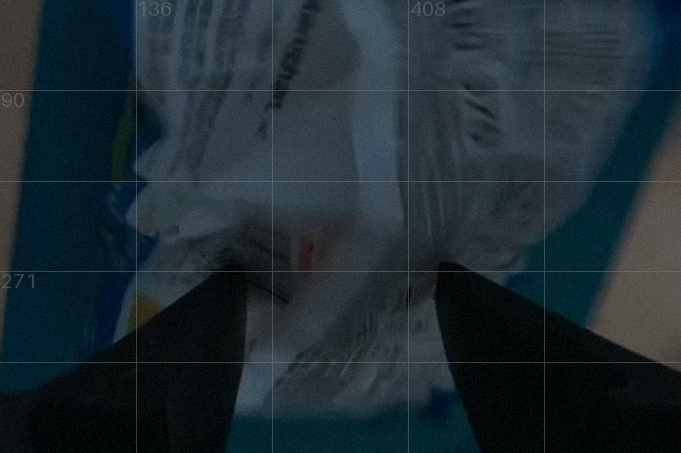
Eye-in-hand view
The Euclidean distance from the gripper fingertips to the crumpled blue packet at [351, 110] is 3.8 centimeters.
